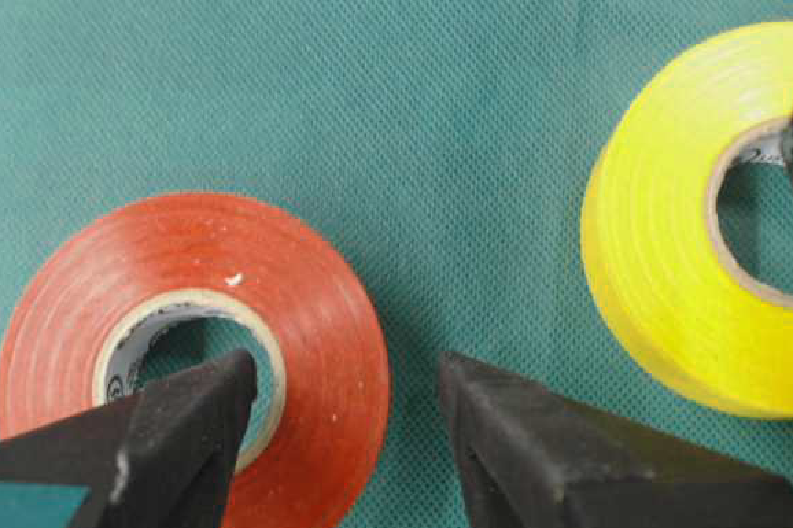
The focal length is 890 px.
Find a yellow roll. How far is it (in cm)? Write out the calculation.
Pixel: (709, 329)
Endpoints: (693, 48), (693, 399)
Size in the image = 399 − 48 = 351 px
Actual size ≈ 6.6 cm
Distance = focal length × actual size / size in the image = 890 × 6.6 / 351 = 16.7 cm
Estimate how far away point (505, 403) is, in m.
0.118
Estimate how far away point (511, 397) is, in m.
0.121
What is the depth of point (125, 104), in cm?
19.2
